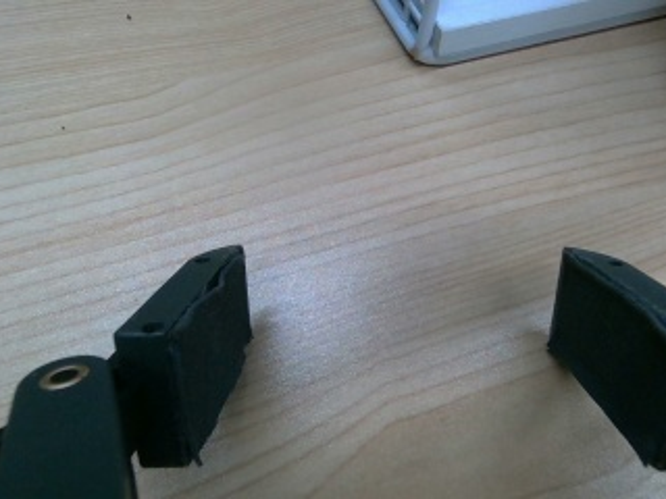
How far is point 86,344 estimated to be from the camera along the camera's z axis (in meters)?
0.11

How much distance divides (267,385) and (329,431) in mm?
17

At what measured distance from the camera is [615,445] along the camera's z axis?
92mm

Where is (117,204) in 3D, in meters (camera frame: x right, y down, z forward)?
(-0.059, -0.012, 0.126)

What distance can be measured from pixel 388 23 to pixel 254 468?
0.15 metres

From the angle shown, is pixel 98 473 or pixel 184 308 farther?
pixel 184 308

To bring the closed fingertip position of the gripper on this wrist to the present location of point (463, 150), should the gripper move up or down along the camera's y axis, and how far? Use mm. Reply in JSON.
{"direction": "up", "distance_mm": 36}

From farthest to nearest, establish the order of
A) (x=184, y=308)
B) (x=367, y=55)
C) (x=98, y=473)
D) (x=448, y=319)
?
1. (x=367, y=55)
2. (x=448, y=319)
3. (x=184, y=308)
4. (x=98, y=473)

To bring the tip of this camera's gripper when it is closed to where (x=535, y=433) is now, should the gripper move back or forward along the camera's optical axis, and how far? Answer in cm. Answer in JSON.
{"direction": "back", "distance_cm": 1.8}

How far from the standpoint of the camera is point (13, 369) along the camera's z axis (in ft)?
0.34

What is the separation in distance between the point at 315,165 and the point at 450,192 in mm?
39

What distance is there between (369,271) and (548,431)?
0.05m

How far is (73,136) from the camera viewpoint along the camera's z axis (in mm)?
139

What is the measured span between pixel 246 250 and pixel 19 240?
60mm

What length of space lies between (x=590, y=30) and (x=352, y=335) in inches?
5.49

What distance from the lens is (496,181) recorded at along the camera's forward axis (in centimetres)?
12.6

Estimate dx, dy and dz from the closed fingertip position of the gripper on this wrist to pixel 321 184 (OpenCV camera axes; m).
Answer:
(-0.019, -0.025, 0.015)

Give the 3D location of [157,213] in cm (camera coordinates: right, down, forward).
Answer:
(-4.7, -1.0, 12.4)

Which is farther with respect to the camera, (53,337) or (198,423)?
(53,337)

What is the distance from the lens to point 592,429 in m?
0.09

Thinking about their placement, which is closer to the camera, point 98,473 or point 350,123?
point 98,473

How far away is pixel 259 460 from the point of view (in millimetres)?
93

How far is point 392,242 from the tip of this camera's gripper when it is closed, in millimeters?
10

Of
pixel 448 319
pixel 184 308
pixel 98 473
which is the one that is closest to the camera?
pixel 98 473

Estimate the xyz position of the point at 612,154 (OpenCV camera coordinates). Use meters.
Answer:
(0.084, -0.028, 0.130)

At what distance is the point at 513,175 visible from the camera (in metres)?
0.13

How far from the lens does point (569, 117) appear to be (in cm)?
13.8
